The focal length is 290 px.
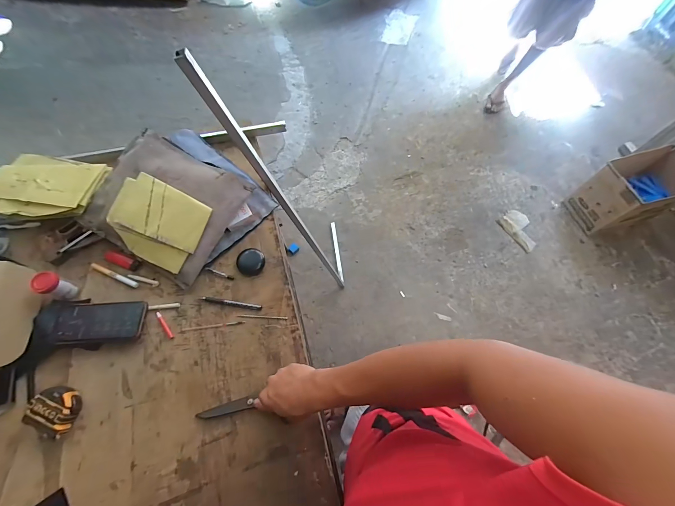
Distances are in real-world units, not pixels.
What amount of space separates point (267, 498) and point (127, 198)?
629 millimetres

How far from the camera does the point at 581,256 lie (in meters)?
1.63

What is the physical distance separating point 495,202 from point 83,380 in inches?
77.69

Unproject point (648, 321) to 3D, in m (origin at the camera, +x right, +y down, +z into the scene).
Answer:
(1.578, 0.346, 1.485)

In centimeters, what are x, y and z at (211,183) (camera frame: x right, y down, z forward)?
(-27.7, -15.3, 64.3)

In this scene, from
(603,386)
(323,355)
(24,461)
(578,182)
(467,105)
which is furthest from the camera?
(467,105)

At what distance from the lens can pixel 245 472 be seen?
1.667 feet

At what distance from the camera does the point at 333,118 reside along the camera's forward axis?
2077 mm

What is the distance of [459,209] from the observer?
172.6 centimetres

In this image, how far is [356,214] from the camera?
1750 millimetres

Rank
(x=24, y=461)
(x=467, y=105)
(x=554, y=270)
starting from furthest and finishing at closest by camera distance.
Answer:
(x=467, y=105)
(x=554, y=270)
(x=24, y=461)

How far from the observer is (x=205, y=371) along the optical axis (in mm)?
578

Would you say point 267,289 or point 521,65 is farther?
point 521,65

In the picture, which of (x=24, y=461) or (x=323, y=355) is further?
(x=323, y=355)

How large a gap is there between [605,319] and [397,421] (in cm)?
165.6

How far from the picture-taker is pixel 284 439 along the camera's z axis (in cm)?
53.2

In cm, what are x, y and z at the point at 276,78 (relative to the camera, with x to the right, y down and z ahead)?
(-46.2, -132.4, 221.6)

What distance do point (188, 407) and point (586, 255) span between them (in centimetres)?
201.7

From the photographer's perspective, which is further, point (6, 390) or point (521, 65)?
point (521, 65)

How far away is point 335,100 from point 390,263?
134.2 cm

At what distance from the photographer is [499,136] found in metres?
2.06

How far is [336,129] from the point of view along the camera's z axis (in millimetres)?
2030

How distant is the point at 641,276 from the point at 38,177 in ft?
8.28
